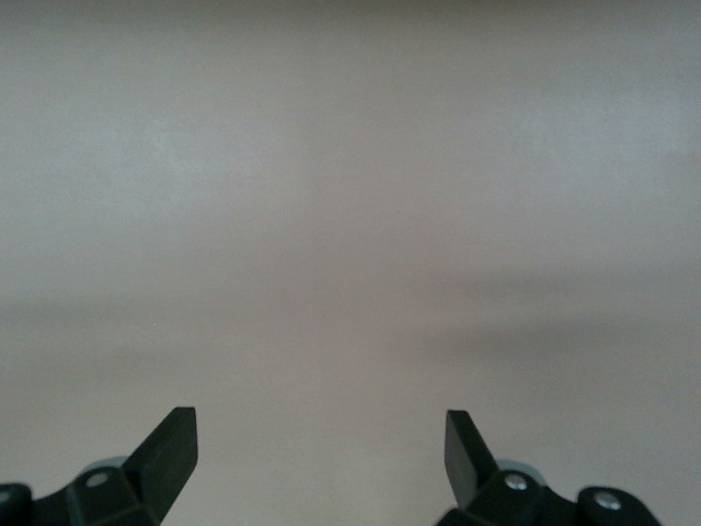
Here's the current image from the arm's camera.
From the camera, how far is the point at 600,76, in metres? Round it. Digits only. 0.53
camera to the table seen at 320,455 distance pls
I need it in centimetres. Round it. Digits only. 61
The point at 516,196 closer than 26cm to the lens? no
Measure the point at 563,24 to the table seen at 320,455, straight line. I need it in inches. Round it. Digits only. 26
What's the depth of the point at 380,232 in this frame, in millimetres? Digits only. 562
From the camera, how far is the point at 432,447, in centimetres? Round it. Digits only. 61
